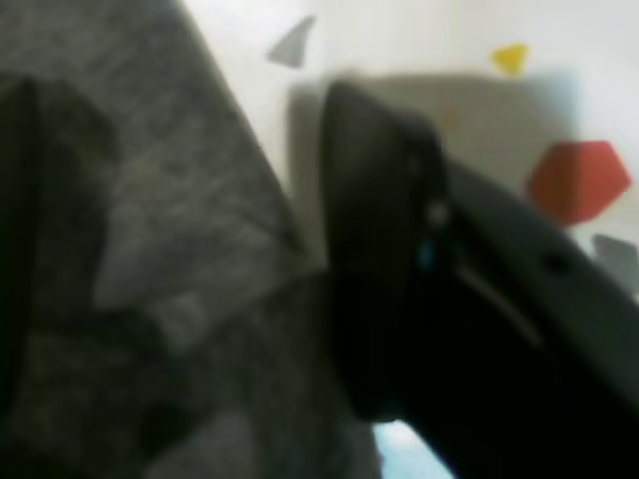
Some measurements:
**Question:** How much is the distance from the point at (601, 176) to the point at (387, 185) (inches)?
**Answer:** Approx. 1.7 inches

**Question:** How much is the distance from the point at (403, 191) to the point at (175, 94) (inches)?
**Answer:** Approx. 1.3 inches

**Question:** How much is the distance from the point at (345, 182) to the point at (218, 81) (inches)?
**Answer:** Approx. 0.9 inches

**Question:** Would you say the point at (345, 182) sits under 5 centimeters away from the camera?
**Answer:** No

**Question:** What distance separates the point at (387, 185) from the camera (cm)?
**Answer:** Approx. 8.9 centimeters

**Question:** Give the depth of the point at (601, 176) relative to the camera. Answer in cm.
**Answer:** Approx. 12.0 centimeters

